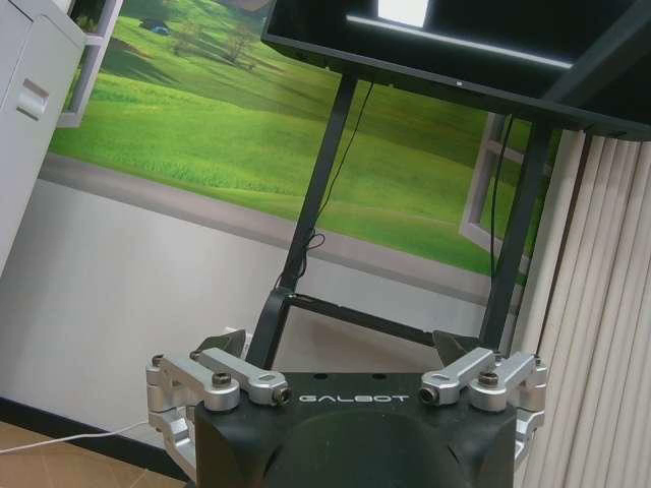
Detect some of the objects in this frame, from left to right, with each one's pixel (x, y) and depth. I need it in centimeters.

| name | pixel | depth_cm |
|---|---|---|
| white cabinet | [41, 49] | 87.7 |
| black metal tv stand | [271, 323] | 88.1 |
| black tv | [572, 64] | 90.1 |
| beige curtain | [586, 309] | 96.4 |

